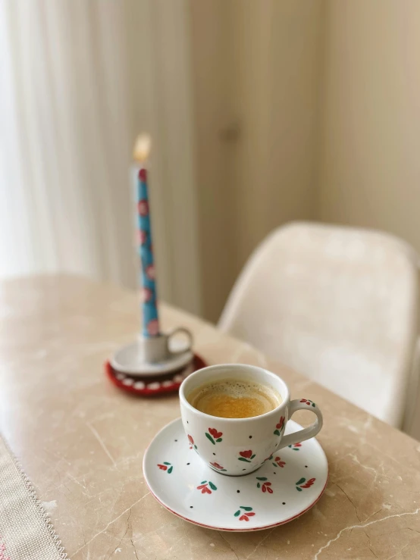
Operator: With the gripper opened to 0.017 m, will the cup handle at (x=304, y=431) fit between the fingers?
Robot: no
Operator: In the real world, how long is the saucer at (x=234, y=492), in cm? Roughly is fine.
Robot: approx. 15 cm
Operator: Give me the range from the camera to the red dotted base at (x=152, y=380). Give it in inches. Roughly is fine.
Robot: approx. 34 in
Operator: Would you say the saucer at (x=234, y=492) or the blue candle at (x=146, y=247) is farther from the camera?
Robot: the blue candle
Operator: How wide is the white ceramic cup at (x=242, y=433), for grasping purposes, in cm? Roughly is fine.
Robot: approx. 9 cm
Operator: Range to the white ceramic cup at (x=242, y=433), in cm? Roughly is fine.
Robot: approx. 63 cm
